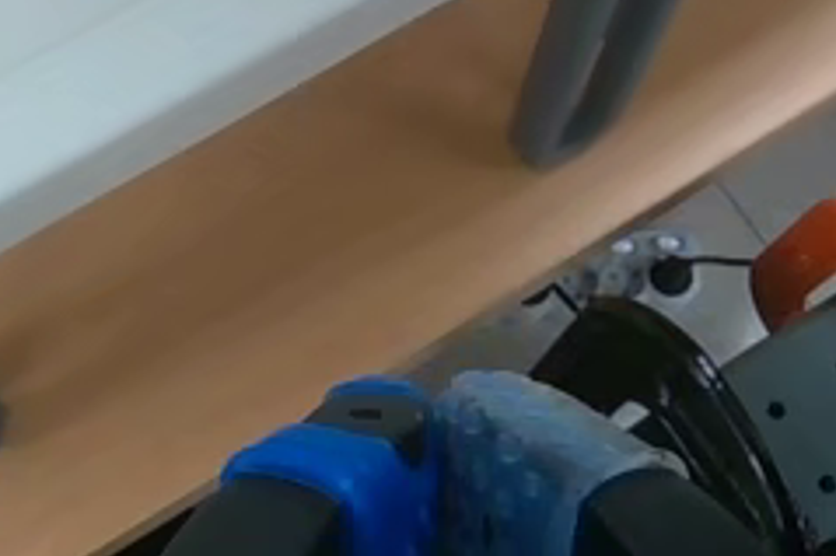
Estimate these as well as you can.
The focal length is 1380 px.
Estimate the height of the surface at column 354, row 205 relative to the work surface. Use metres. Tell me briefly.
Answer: Its height is 0.000 m.
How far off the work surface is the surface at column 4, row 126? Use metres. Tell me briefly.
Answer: It's 0.222 m up.
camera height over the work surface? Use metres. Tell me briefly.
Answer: It's 0.480 m up.
